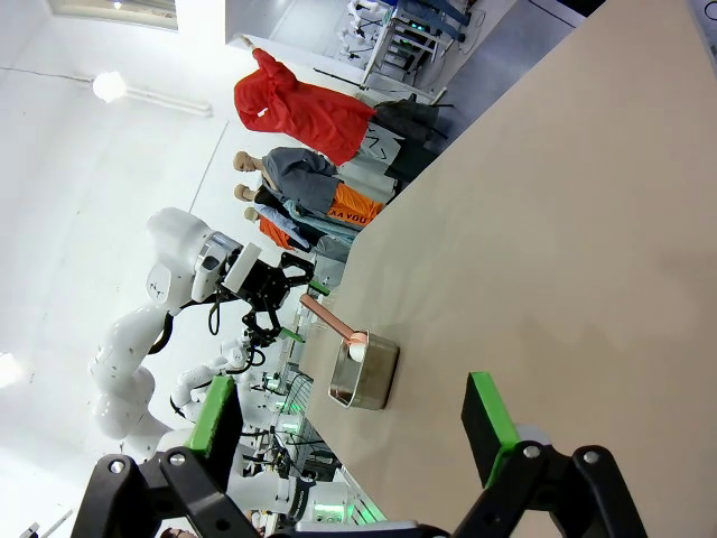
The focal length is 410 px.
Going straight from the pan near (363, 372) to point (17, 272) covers 4010 mm.
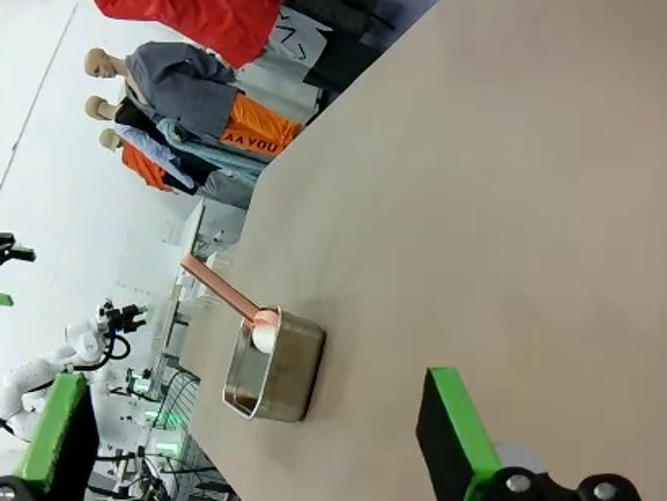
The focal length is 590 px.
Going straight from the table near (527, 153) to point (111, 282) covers 3678 mm.
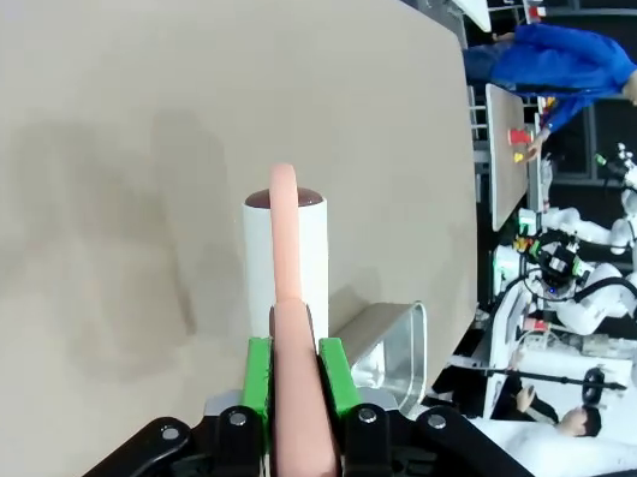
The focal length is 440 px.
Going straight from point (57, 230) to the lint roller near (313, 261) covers 128 mm.
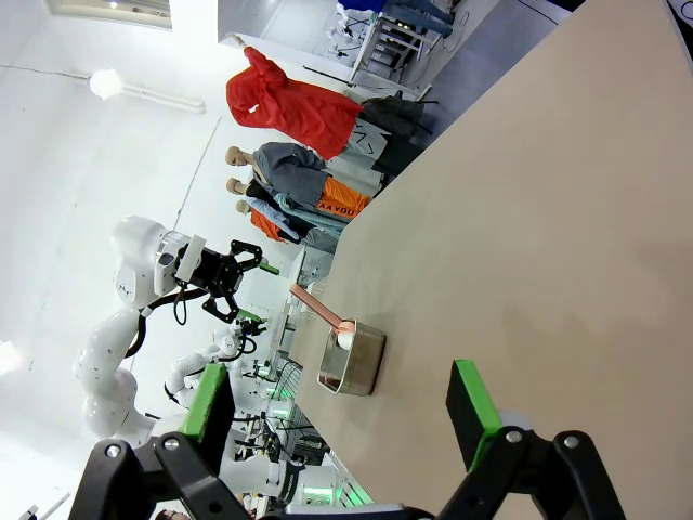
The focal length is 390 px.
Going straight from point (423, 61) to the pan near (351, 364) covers 4172 mm.
